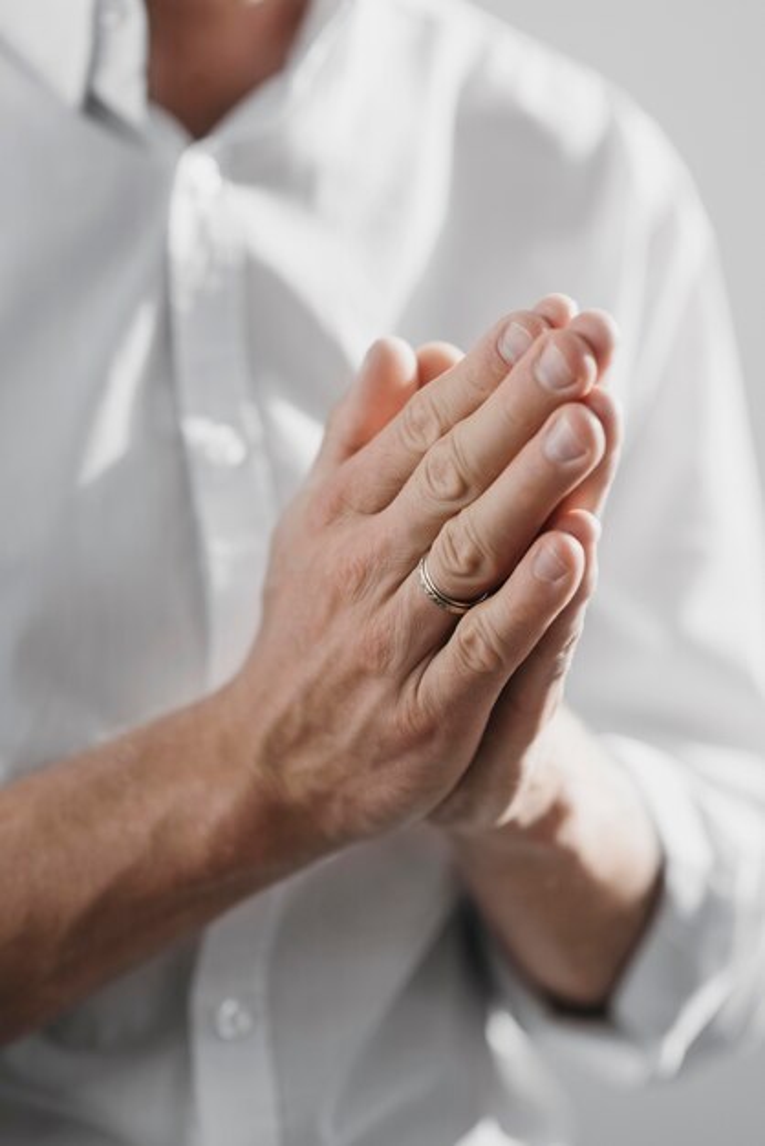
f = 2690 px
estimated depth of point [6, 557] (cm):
95.9
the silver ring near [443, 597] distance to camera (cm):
83.8
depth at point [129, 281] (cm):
98.3
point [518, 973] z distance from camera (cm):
104.5
